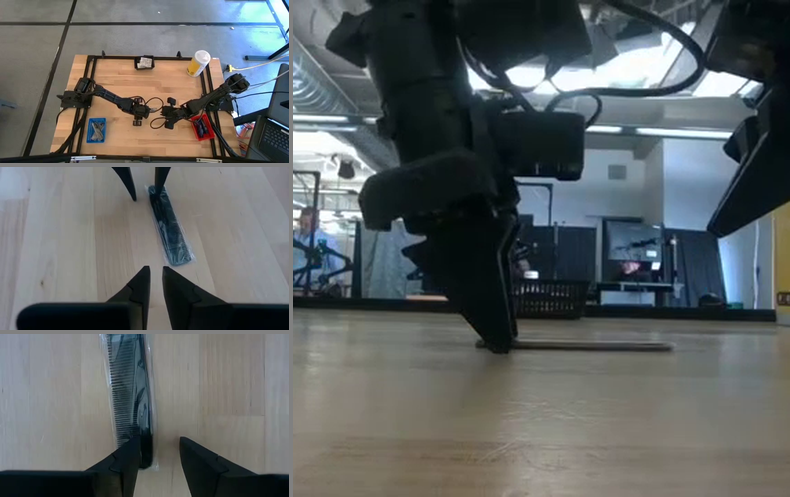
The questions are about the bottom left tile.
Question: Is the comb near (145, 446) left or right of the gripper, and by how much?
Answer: 10 millimeters left

